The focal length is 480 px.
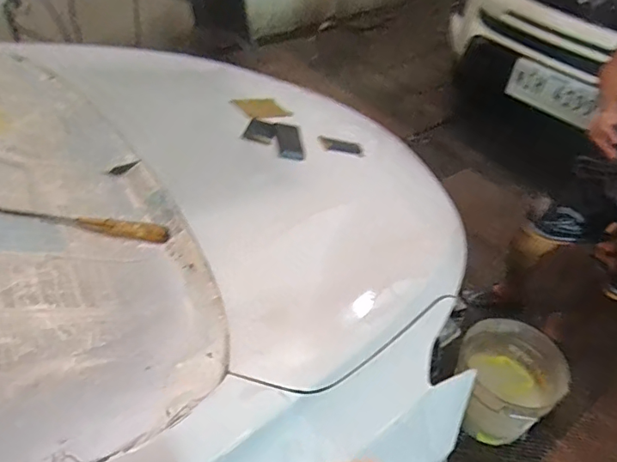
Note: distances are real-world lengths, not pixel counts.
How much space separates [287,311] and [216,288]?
13.0 centimetres

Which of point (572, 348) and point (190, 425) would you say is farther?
point (572, 348)

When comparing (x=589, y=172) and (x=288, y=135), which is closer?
(x=288, y=135)

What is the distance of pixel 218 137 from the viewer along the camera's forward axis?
1159 mm

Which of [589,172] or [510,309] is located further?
[510,309]

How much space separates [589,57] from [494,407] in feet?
4.56

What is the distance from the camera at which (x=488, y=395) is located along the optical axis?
1580mm

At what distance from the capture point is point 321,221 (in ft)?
3.08

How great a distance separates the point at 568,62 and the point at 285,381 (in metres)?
1.90

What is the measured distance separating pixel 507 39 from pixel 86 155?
6.203ft

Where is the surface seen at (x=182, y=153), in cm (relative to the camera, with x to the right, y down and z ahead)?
(-28.2, -17.4, 107.8)

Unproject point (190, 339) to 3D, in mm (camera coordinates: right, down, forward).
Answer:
(-173, 159, 704)

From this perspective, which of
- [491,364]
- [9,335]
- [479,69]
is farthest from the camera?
[479,69]

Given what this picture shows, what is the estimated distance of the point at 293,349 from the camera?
711mm

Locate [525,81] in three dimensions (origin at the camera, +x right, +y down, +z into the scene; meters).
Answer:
(0.941, -0.651, 2.085)

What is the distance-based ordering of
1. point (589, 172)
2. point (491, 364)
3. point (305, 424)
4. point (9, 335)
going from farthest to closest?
point (491, 364), point (589, 172), point (305, 424), point (9, 335)

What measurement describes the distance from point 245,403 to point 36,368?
0.25 metres

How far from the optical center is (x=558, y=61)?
1979mm

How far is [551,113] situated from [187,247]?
6.048 feet

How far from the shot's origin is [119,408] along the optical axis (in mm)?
578

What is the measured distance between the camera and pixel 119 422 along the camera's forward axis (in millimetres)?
563

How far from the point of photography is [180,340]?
0.70 m

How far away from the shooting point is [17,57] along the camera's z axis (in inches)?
51.68
